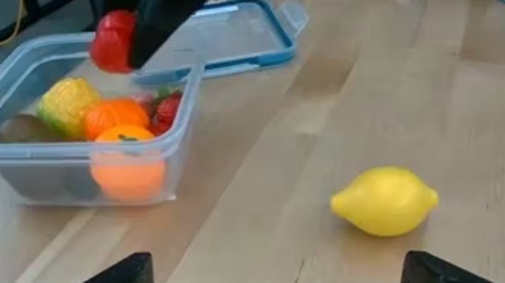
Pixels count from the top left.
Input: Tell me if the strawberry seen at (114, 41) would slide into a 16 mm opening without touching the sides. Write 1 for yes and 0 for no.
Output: 0
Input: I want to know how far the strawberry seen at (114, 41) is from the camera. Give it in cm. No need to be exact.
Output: 35 cm
